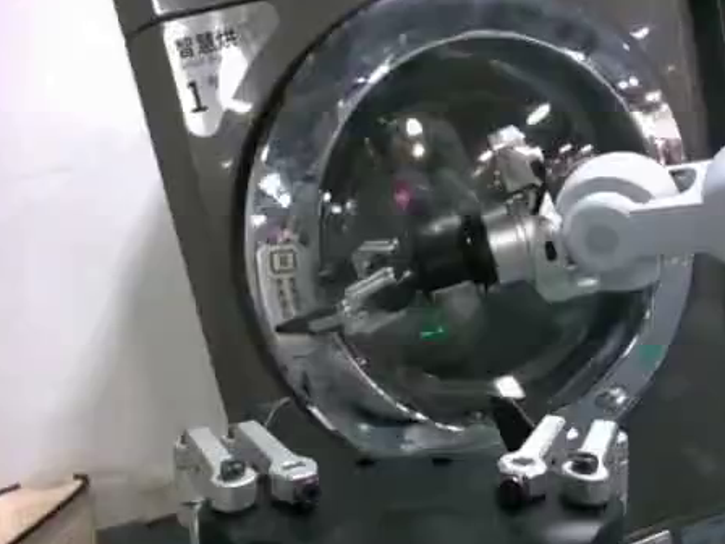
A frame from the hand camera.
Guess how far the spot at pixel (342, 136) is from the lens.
57.3 cm
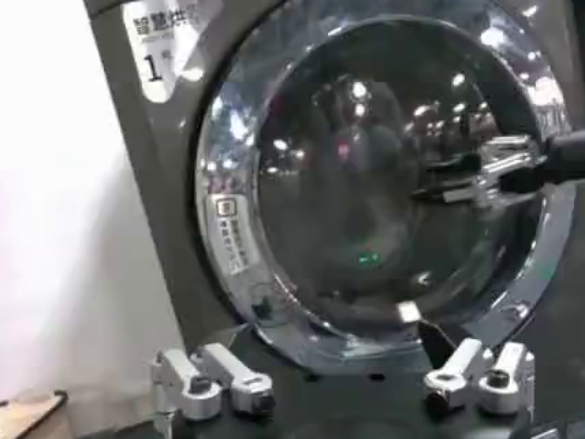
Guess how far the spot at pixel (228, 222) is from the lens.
55.9 cm
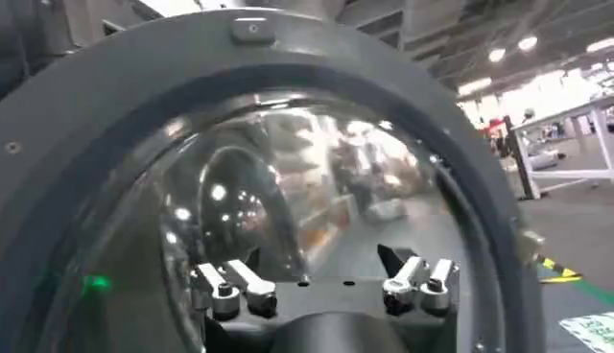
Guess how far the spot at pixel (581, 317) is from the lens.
114.2 cm
